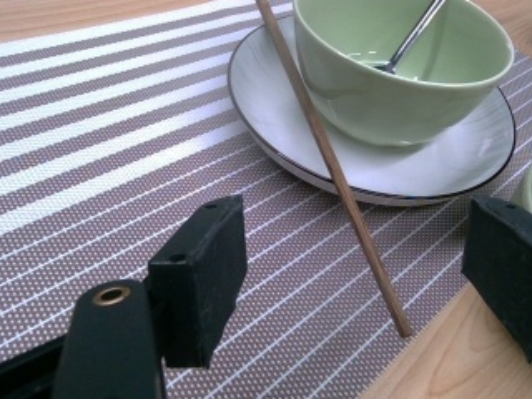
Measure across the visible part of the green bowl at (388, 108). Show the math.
Actual size ~ 10.5 cm
Edges: (303, 73), (504, 73)
Size in the image = 504 - 303 = 201 px
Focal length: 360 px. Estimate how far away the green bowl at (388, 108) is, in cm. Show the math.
Depth = focal length * actual size / size in the image = 360 * 10.5 / 201 = 18.8 cm
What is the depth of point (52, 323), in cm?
14.5
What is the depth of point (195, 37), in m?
0.278
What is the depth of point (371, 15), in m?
0.239
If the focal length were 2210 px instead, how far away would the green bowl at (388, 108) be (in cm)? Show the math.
Depth = focal length * actual size / size in the image = 2210 * 10.5 / 201 = 115.4 cm
